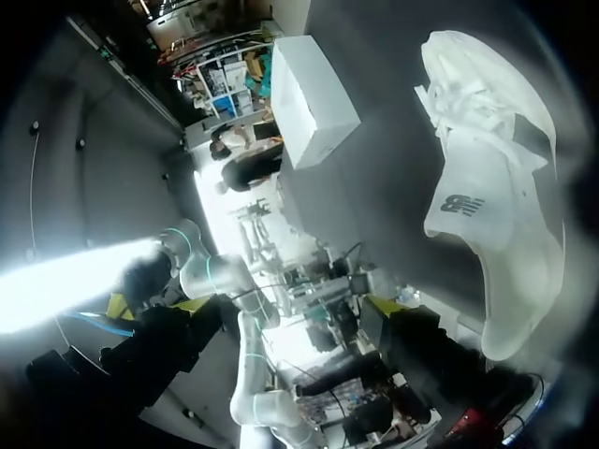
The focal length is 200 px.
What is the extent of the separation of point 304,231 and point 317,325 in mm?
2997

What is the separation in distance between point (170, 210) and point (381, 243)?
14.370 feet

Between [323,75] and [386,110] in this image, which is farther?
[323,75]

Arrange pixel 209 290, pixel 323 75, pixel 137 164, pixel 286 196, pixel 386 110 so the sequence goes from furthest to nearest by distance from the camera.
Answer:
pixel 137 164
pixel 286 196
pixel 209 290
pixel 323 75
pixel 386 110

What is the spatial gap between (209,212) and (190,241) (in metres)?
4.404

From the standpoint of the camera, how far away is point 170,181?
4035mm

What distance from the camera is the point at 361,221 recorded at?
1.803 feet

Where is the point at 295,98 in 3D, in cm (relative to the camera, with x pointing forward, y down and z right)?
(38.4, -29.4, 0.5)

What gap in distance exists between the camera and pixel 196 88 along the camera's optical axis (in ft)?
8.627

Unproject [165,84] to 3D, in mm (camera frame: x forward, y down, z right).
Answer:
(3081, -3457, -3106)

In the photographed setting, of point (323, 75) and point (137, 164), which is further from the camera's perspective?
point (137, 164)

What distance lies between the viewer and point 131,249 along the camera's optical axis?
1.925 m

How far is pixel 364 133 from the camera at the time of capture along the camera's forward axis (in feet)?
1.178

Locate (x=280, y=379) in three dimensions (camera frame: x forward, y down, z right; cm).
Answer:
(389.7, 384.2, -32.6)

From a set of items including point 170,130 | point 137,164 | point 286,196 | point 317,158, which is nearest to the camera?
point 317,158

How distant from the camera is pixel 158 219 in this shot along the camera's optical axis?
3155 mm

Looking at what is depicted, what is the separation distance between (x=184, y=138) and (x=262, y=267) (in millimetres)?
4621

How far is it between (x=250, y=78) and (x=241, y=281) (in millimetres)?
3506

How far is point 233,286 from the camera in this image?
1.552ft

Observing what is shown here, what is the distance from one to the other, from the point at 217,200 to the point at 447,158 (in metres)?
4.826

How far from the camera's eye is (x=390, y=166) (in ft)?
1.059

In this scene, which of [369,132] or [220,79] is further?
[220,79]

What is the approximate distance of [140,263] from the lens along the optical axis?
263 mm
